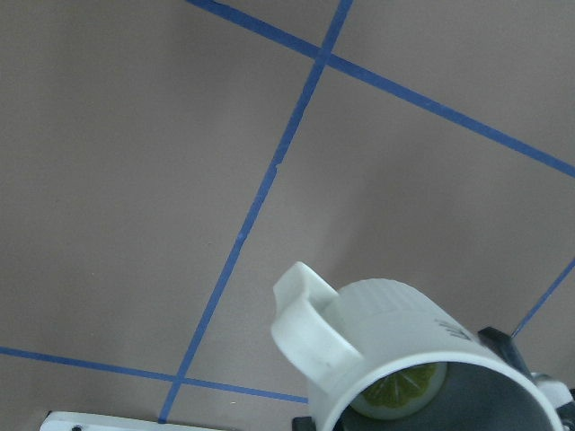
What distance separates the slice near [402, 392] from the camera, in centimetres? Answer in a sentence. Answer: The slice near [402, 392] has a depth from the camera of 22 centimetres.
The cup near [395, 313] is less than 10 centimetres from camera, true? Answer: no
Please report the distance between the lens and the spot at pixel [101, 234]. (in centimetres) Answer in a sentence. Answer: Relative to the camera, the spot at pixel [101, 234] sits at a depth of 39 centimetres.
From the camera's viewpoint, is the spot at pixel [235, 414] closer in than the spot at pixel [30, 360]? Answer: no
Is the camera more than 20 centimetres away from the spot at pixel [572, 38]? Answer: yes
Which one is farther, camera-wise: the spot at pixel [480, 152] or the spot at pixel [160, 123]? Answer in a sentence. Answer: From the camera's viewpoint, the farther of the spot at pixel [480, 152] and the spot at pixel [160, 123] is the spot at pixel [480, 152].
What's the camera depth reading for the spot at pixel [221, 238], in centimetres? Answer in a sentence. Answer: In camera coordinates, the spot at pixel [221, 238] has a depth of 41 centimetres.
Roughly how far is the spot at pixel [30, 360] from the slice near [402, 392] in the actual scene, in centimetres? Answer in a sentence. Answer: The distance of the spot at pixel [30, 360] from the slice near [402, 392] is about 41 centimetres.
